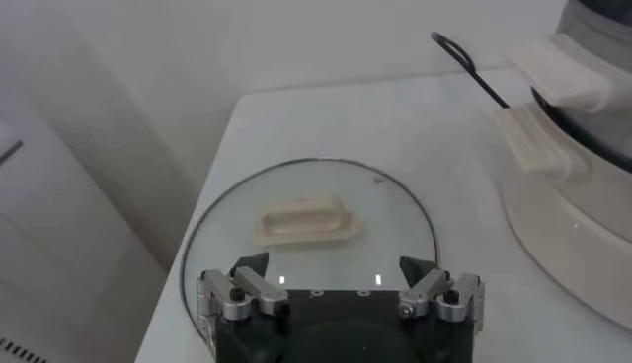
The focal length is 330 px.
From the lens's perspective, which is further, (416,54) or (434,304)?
(416,54)

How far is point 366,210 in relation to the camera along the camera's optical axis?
379 millimetres

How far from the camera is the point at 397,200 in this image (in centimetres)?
38.5

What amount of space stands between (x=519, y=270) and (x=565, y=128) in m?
0.143

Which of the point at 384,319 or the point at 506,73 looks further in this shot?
the point at 506,73

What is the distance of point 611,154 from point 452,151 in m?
0.234

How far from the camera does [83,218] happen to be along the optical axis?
0.554 meters

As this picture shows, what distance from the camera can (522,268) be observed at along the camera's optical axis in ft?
1.004

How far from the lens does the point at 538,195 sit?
0.284 m

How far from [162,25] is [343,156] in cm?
37.6

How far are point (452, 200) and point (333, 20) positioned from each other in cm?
35.1

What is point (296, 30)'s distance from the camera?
21.28 inches

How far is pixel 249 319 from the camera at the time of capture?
0.140 meters

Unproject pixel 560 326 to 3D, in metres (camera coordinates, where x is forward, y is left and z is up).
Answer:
(0.265, -0.200, -0.118)

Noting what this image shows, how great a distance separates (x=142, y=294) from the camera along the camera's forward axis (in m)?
0.695

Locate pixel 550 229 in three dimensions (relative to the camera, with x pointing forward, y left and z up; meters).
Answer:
(0.276, -0.200, -0.040)

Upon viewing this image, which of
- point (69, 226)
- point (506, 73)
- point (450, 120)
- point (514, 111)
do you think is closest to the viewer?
point (514, 111)
